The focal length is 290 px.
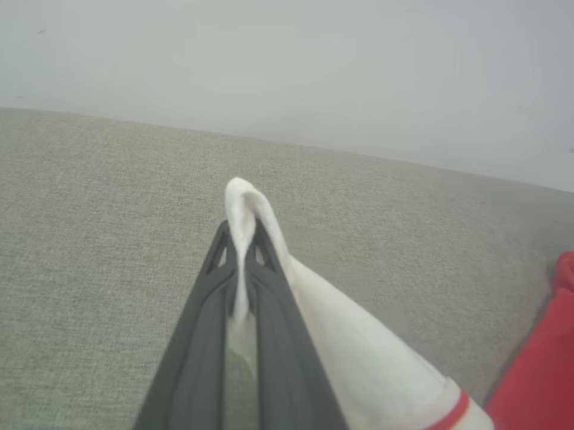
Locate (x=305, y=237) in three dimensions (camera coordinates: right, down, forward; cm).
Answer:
(1.5, 1.8, 24.1)

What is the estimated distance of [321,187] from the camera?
306 millimetres

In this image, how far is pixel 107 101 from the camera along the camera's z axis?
1.527ft

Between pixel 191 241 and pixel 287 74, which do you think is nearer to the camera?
pixel 191 241

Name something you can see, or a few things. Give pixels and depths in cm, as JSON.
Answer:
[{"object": "pale wall", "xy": [293, 60], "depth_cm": 46.6}]

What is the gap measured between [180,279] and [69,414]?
8.6cm

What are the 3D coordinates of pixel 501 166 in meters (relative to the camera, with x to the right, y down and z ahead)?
(0.474, -0.107, 0.684)

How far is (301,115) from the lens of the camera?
0.533 meters

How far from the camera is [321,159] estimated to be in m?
0.364

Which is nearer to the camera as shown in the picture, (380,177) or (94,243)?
(94,243)

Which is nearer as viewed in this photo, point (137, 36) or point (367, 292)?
point (367, 292)

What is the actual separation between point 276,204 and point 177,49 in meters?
0.340

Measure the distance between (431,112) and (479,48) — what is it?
121 millimetres

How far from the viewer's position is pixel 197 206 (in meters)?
0.237

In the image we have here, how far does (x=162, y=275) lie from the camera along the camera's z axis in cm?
18.3

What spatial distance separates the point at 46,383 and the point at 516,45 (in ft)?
2.377

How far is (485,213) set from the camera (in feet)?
1.139

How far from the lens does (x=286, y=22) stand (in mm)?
429
